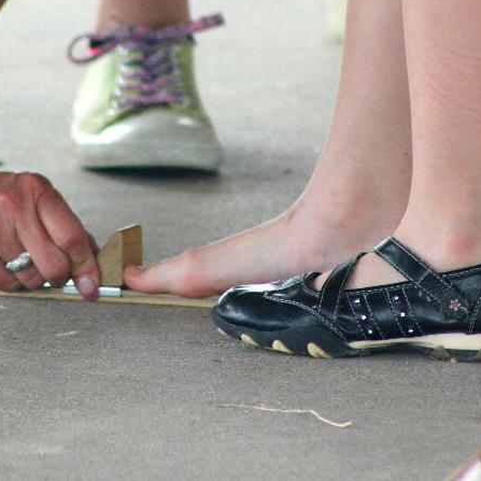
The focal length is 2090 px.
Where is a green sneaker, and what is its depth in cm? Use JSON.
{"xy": [143, 100], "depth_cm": 174.3}
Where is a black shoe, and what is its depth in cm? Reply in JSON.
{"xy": [398, 311], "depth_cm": 125.6}
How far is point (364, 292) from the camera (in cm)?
126.8
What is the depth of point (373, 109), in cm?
134.0
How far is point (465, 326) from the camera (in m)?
1.255
